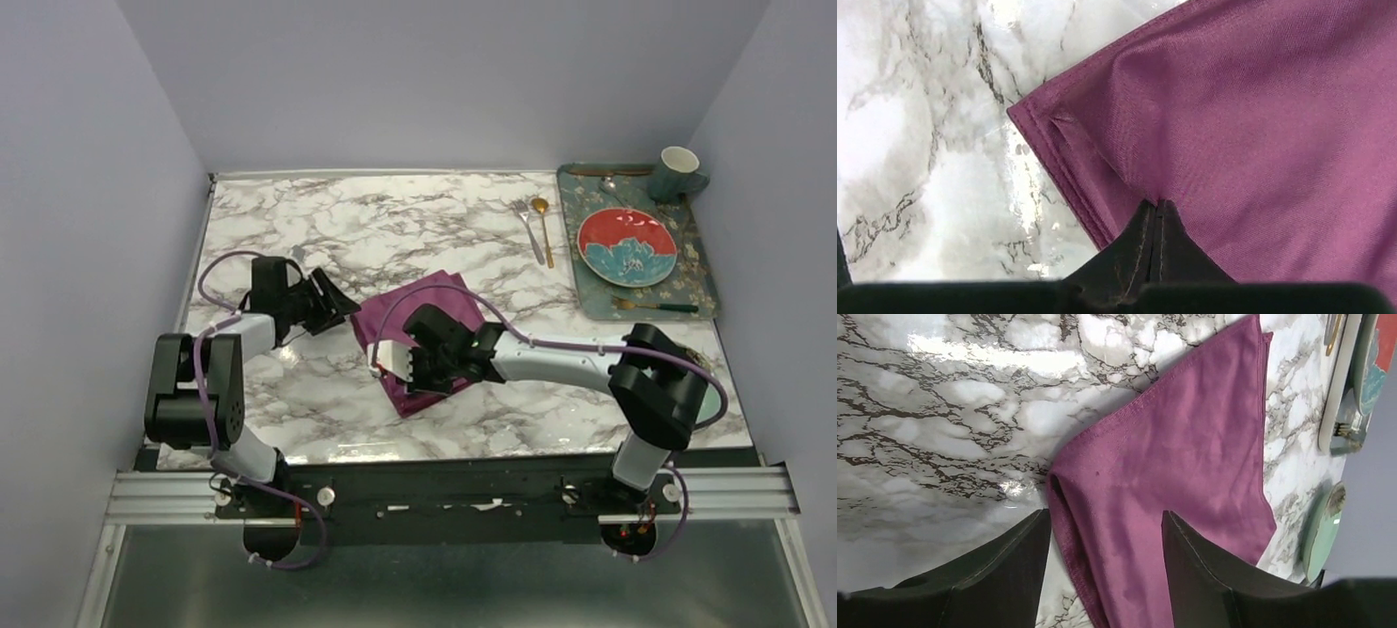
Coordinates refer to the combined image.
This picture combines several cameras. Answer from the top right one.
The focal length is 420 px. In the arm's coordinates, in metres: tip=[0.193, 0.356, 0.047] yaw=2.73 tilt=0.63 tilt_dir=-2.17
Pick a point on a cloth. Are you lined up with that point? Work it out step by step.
Cloth: at (1312, 111)
Where the gripper would land, going straight down: (1154, 196)
Gap right in the image ≈ 0.067 m
Gap up in the image ≈ 0.029 m
Image right, in the arm's axes = (cos(yaw), sin(yaw)) = (cos(2.73), sin(2.73)) = (-0.916, 0.400)
Image up, in the arm's axes = (-sin(yaw), cos(yaw)) = (-0.400, -0.916)
Move = gap right · image right + gap up · image up = 0.067 · (-0.916, 0.400) + 0.029 · (-0.400, -0.916) = (-0.073, 0.000) m
Goal = tip + move = (0.193, 0.356) + (-0.073, 0.000) = (0.120, 0.356) m
Distance to move = √((-0.073)² + 0.000²) = 0.073 m
Lined up (within 0.02 m)? 0.073 ≥ 0.02, so no
